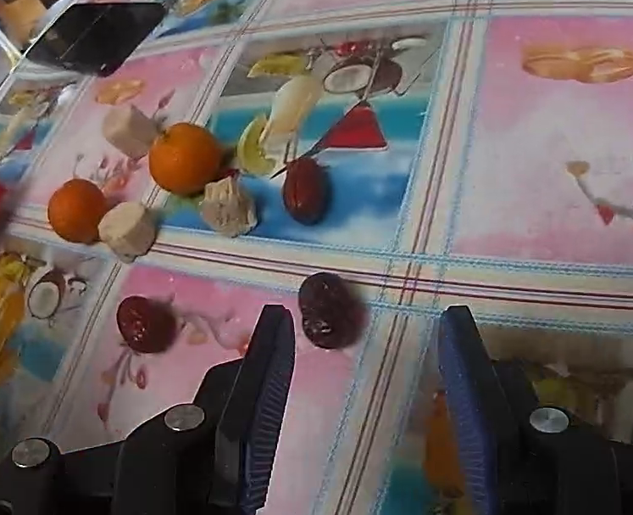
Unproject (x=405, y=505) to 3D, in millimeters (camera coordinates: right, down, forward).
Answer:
(25, 76, 145)

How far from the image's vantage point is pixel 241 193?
214mm

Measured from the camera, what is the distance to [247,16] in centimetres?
31.4

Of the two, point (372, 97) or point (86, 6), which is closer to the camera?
point (372, 97)

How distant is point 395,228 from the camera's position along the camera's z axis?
19.3cm

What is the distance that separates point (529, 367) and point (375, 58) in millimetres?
166

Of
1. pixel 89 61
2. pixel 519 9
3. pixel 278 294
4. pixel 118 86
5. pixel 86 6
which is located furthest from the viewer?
pixel 86 6

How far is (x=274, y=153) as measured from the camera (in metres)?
0.239

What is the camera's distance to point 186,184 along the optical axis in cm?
23.4

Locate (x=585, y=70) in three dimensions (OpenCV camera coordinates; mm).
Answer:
(114, -77, 190)

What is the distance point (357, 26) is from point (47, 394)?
24.9 centimetres

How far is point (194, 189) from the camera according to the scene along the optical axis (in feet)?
0.779

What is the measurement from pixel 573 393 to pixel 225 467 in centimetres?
11.0

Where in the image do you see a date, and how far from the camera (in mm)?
[330, 311], 172 mm

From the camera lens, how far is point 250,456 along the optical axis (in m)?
0.081

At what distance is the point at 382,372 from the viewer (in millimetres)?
170

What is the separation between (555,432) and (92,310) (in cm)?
22.0

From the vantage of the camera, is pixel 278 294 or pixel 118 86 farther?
pixel 118 86
